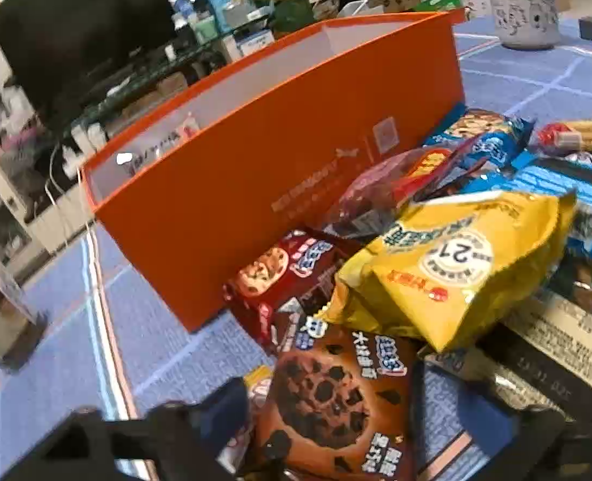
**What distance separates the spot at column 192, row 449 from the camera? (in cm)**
7.5 centimetres

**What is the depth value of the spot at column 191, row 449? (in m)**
0.075 metres

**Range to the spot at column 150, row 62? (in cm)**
148.4 centimetres

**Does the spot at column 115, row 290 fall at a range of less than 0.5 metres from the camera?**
Yes

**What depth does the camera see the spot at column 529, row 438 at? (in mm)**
68 millimetres

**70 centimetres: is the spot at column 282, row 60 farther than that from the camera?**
No

